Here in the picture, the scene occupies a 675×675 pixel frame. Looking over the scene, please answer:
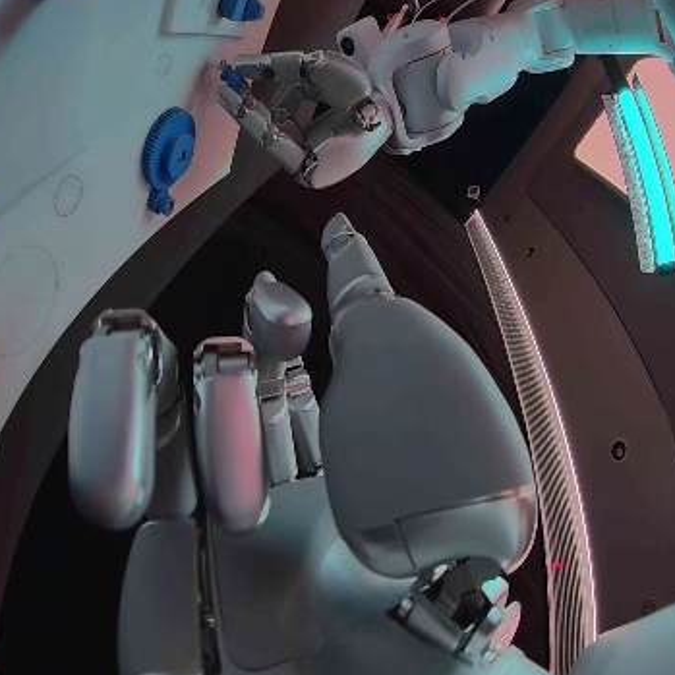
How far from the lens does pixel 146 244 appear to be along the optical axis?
0.734 ft

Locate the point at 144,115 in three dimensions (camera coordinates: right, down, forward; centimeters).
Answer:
(-14.6, -13.1, 13.3)

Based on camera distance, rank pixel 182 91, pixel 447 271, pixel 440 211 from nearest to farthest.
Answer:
pixel 182 91 < pixel 447 271 < pixel 440 211

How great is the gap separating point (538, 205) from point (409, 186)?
1.279m

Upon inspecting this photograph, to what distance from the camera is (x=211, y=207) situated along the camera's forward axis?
358 millimetres

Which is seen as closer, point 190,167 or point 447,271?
point 190,167

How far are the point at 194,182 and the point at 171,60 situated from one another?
148mm

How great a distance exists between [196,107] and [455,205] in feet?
10.243

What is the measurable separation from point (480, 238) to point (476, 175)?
0.605m

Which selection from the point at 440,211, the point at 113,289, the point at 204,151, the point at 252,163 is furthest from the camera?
the point at 440,211

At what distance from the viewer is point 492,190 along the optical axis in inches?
99.82

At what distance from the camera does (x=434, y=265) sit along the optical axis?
1607 millimetres

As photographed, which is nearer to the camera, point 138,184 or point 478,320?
point 138,184

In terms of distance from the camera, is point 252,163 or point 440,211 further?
point 440,211

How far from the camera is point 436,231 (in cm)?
199.7

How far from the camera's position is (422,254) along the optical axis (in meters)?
1.578

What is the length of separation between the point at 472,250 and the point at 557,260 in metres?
1.011

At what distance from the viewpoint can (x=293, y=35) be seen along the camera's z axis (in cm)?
27.0

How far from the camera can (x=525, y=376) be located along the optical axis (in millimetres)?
1666

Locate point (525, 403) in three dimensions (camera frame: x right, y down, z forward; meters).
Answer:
(1.373, 0.402, 1.596)

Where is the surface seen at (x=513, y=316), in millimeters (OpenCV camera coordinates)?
(1505, -131, 1918)

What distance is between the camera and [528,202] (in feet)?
6.564

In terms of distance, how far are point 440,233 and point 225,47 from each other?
7.081 feet
